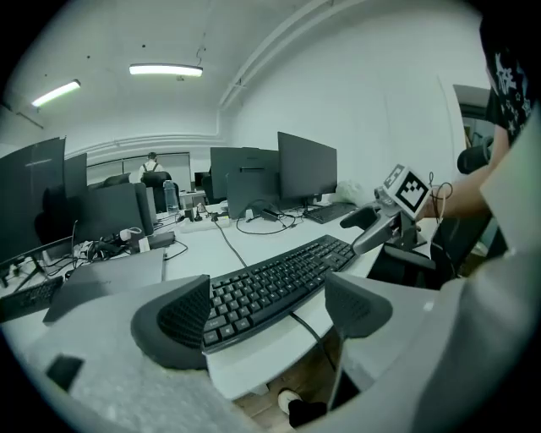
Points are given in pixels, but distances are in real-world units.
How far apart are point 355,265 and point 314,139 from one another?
4.773ft

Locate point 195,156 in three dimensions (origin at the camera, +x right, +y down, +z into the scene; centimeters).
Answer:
(-198.6, -152.3, 291.6)

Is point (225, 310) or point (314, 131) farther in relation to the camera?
point (314, 131)

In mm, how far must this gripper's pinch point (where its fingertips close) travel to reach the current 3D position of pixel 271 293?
133

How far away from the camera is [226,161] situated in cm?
75.8

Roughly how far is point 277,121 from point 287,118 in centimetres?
22.0

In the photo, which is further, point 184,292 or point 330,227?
point 330,227

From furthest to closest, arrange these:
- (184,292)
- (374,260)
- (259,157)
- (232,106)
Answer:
(232,106)
(259,157)
(374,260)
(184,292)

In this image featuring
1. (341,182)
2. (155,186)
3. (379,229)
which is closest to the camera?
(379,229)

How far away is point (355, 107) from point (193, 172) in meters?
3.566

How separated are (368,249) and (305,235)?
32.4 cm

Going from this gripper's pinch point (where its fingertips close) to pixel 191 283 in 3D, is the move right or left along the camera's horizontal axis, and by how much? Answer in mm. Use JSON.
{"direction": "left", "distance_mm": 57}

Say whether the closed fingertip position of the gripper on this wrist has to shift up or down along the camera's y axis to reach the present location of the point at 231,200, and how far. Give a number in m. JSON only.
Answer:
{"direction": "up", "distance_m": 0.122}

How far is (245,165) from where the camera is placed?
82.3 cm

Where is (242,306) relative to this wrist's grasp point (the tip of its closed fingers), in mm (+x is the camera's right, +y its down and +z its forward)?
(-55, 99, 71)

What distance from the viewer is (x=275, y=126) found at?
1.763 metres

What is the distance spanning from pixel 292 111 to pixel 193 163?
276.1 centimetres

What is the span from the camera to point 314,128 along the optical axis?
1.269 meters

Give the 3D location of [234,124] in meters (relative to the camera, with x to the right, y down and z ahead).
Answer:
(-0.924, -2.285, 2.787)

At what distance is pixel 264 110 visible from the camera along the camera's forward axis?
1900 millimetres

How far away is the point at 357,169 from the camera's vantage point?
1.005m

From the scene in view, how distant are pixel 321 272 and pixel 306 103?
1861 millimetres

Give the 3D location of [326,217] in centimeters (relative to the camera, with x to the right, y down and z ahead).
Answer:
(29.4, 1.7, 64.1)

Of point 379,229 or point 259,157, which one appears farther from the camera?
point 259,157

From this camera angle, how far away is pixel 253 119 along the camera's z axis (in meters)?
2.185

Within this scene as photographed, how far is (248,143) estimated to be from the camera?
93.49 inches

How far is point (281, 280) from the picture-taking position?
240 mm
